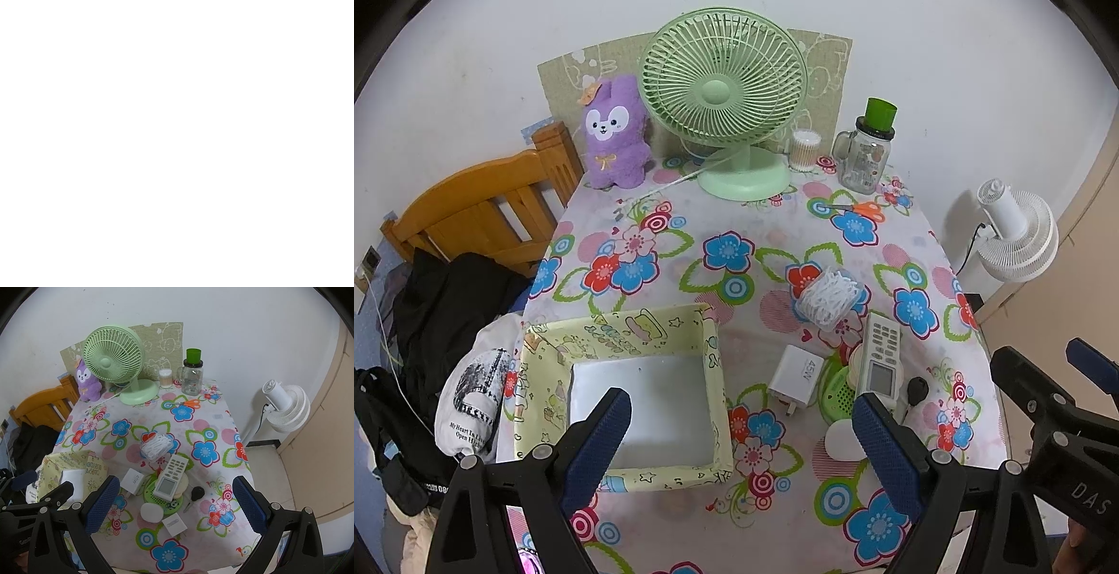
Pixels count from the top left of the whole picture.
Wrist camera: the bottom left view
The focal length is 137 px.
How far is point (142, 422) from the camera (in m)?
0.451
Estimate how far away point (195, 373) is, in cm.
45.1
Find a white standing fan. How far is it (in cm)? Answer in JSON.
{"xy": [285, 406], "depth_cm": 49.8}
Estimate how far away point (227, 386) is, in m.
0.658
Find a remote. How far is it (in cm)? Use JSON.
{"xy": [171, 477], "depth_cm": 30.2}
